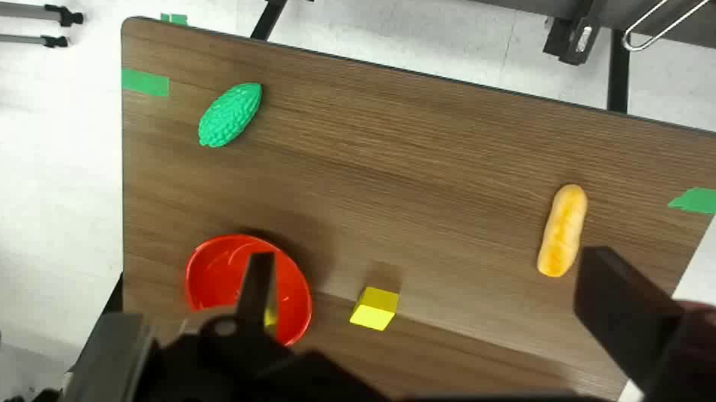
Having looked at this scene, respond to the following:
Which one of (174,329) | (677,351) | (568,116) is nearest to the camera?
(677,351)

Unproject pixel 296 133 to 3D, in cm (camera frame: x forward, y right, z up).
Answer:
(60.4, -6.8, 7.4)

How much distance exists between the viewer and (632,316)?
0.137 metres

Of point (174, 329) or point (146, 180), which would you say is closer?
point (146, 180)

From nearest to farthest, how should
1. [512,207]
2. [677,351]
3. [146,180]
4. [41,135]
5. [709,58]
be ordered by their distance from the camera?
[677,351]
[512,207]
[146,180]
[709,58]
[41,135]

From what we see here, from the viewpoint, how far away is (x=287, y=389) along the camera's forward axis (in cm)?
8.8

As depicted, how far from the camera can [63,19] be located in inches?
51.04

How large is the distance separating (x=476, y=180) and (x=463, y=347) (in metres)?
0.213

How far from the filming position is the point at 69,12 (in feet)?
4.274

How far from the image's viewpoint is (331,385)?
0.293 feet

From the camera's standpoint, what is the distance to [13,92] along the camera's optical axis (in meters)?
1.483

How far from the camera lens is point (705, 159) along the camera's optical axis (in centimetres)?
52.7

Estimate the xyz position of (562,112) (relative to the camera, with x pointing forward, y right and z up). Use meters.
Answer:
(0.536, 0.192, 0.084)

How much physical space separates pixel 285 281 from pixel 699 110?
926mm

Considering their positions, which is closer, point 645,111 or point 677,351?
point 677,351

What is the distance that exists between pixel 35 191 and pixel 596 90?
151.9 centimetres

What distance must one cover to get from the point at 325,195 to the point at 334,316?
163 mm

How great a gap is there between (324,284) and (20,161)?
132.0cm

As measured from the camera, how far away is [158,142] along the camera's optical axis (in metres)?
0.647

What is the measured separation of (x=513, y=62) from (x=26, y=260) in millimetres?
1568

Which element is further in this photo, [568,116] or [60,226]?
[60,226]

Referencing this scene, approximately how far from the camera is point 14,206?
1643mm

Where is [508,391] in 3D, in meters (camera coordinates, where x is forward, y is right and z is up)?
(0.672, 0.181, -0.229)
